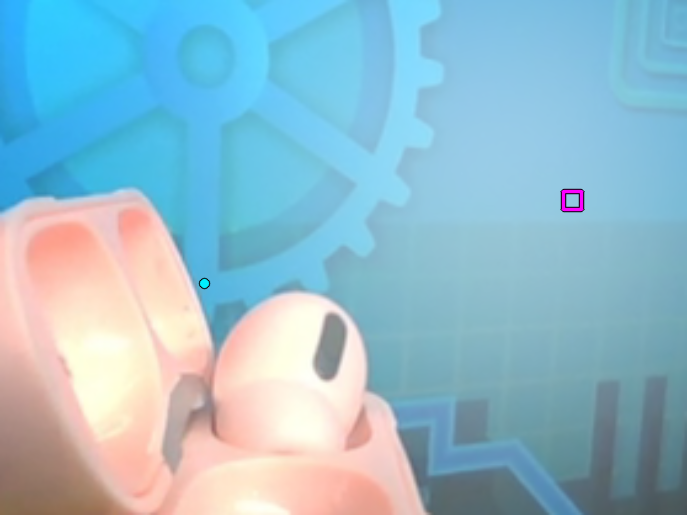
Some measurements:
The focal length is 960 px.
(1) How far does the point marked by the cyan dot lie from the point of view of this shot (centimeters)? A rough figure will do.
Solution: Approx. 51 centimeters
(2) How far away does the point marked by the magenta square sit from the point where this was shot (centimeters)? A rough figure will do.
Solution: Approx. 62 centimeters
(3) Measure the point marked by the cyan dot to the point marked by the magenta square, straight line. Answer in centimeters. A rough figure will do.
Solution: Approx. 25 centimeters
